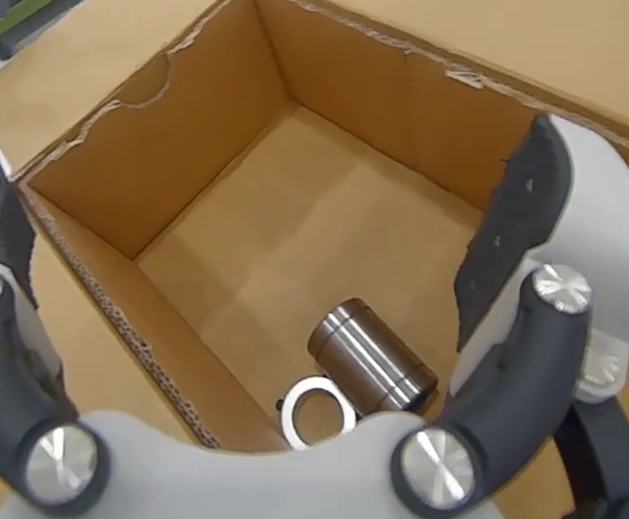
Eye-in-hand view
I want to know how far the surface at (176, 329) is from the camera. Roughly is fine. Maybe 36 centimetres.
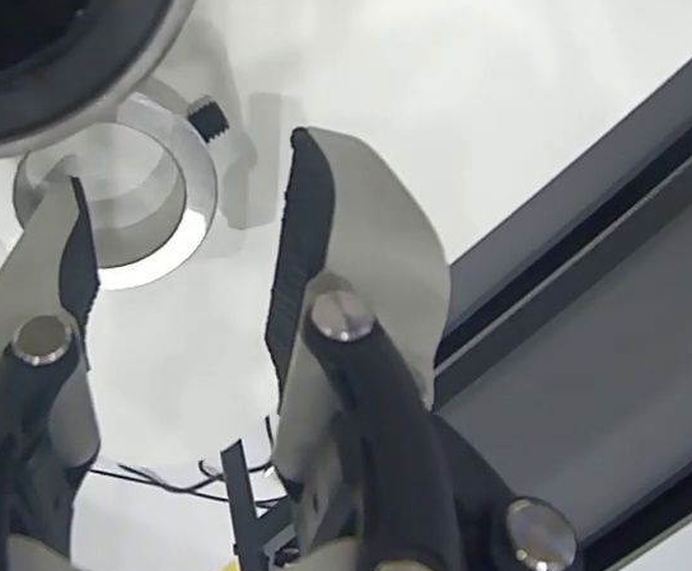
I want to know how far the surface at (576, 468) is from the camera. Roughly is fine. Maybe 65 centimetres.
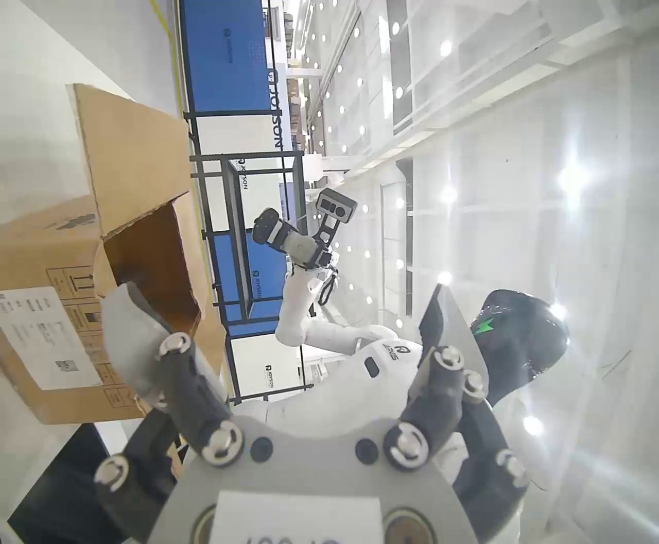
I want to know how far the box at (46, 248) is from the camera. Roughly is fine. Maybe 20 centimetres.
